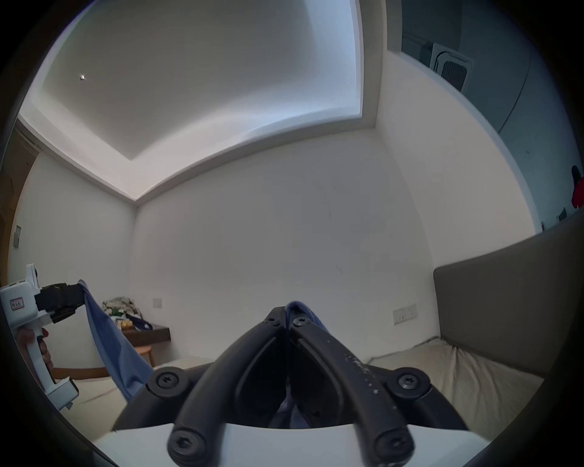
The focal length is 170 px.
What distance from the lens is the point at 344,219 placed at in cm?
117.3

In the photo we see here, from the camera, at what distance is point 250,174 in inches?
59.45

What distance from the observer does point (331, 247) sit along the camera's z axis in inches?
45.00

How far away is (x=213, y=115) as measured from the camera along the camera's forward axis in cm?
130.6

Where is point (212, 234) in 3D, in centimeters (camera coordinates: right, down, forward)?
(-70.1, 0.1, 141.0)

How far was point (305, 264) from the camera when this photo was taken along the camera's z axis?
3.777 ft

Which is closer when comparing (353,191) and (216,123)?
(353,191)

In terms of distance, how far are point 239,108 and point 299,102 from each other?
583 mm

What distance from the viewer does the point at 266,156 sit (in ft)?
5.039

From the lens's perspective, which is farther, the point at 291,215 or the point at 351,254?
the point at 291,215

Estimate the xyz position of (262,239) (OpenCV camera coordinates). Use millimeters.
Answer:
(-227, 42, 1281)

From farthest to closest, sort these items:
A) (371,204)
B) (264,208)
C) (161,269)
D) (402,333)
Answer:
(161,269)
(264,208)
(371,204)
(402,333)

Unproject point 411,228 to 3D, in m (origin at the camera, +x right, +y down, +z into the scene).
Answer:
(0.842, -0.038, 1.032)

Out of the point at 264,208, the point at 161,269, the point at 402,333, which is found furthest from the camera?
the point at 161,269

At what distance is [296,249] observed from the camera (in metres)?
1.195

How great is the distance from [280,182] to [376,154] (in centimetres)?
86.3

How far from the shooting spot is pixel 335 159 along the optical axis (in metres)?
1.339

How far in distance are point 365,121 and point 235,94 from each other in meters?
1.228

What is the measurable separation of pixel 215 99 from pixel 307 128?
2.987 feet

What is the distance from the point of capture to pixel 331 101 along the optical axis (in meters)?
1.356

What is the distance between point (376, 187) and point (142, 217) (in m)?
2.843

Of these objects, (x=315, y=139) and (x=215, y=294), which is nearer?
(x=215, y=294)

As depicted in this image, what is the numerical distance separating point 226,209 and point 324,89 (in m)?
1.456
